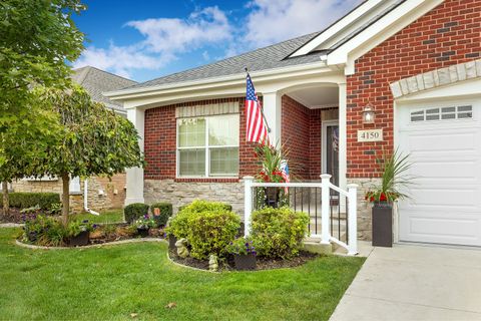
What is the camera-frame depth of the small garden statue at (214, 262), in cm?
475.0
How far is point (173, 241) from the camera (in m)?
5.828
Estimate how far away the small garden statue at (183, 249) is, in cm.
537.1
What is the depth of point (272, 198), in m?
6.133
